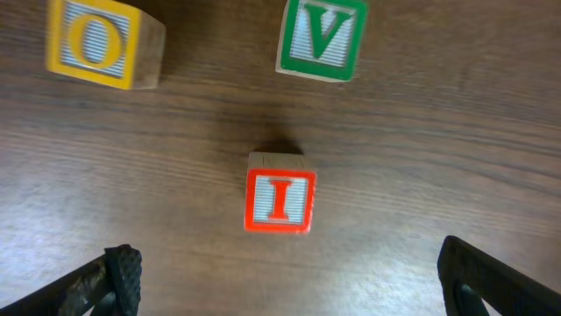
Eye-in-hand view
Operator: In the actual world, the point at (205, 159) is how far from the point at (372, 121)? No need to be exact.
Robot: 9 cm
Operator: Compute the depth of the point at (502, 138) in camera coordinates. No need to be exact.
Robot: 16 cm
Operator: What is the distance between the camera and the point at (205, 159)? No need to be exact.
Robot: 15 cm
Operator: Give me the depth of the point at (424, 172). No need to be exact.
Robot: 16 cm
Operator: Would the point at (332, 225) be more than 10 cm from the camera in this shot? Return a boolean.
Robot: true
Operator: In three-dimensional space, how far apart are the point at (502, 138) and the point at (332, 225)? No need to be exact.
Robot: 11 cm
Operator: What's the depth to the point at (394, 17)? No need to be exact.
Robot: 14 cm
